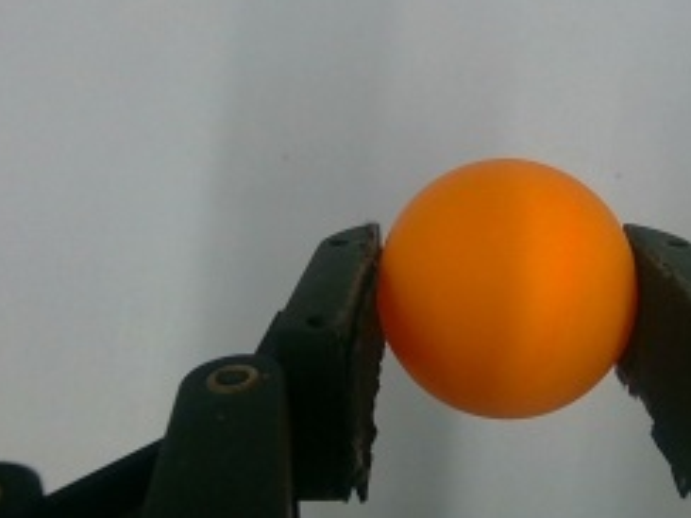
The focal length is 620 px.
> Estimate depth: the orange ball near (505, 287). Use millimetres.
Looks like 71 millimetres.
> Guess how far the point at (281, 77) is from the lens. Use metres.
The point at (281, 77) sits about 0.250 metres away.
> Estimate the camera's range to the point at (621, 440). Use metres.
Around 0.205 metres.
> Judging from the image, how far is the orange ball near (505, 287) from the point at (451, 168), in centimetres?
My estimate is 16.2 centimetres.
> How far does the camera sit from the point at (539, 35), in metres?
0.218 metres, roughly.
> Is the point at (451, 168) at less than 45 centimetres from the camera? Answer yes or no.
Yes.
